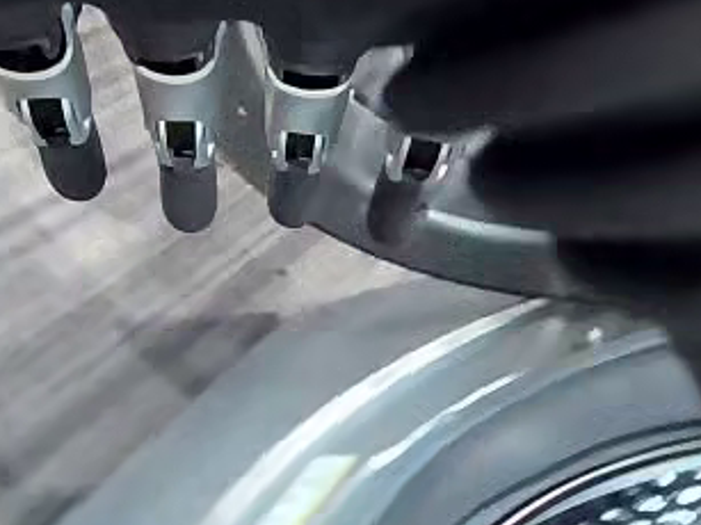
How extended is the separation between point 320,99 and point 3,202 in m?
0.430

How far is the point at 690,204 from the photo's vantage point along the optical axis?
6.7 centimetres

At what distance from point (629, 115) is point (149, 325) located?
50.8 centimetres

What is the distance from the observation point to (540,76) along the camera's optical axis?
0.210ft

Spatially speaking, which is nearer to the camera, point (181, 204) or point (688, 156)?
point (688, 156)

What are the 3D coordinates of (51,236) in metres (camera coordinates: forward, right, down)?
(0.498, -0.222, -0.019)

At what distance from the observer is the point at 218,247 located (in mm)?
595

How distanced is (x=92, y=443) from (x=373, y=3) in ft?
1.588

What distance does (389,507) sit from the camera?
29.7cm

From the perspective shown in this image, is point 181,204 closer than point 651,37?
No

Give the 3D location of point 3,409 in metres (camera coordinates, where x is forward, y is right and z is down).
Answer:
(0.448, -0.237, 0.100)

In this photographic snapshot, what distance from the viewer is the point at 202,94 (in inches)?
5.27

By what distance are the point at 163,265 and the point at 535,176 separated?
20.11 inches

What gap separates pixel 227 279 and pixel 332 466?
0.306 meters

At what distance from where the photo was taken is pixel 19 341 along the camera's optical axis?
0.466m

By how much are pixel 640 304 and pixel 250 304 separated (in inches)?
20.05

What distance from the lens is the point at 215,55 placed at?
0.123 meters

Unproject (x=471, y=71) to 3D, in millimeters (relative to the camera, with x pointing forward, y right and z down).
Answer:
(67, 11, -18)

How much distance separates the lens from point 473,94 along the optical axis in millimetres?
68

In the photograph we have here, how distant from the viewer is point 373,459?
12.34 inches
